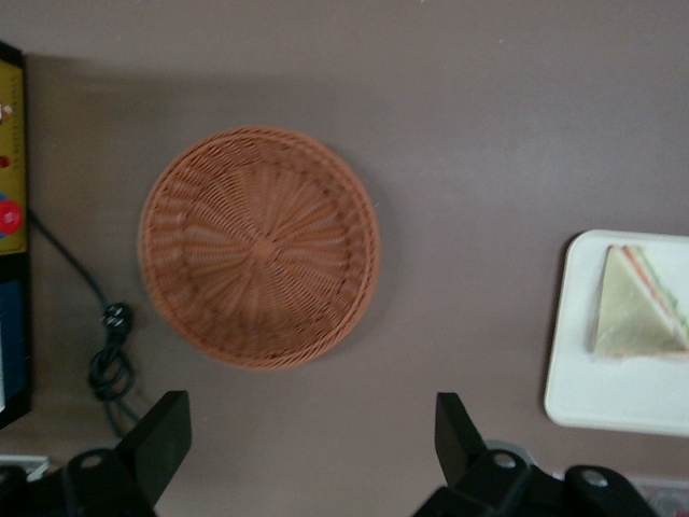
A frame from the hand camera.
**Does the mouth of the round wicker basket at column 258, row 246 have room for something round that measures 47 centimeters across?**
nope

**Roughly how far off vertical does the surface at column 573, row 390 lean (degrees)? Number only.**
90

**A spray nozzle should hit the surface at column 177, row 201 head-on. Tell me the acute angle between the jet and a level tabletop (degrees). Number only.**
36

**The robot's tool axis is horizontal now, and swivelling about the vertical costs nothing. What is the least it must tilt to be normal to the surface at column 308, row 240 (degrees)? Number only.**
86

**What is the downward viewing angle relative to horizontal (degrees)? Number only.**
83

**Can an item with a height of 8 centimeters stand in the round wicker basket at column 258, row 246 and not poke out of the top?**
nope

